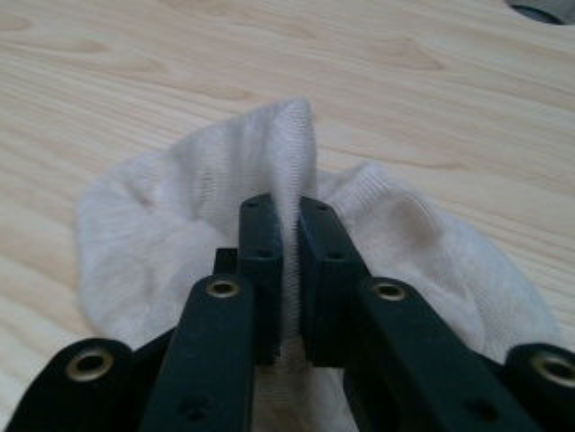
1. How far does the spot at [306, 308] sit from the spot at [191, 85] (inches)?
5.4
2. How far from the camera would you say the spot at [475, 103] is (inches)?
7.6
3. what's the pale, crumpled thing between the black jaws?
it's a piece of soft, light grey knit fabric.
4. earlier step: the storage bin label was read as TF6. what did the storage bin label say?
it said TF6
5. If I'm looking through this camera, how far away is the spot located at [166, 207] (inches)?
5.4
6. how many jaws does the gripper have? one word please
two
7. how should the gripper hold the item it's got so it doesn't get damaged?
keep a gentle but firm pinch and lift slowly so the soft material doesn't slip or snag.
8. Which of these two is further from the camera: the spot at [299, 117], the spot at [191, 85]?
spot at [191, 85]
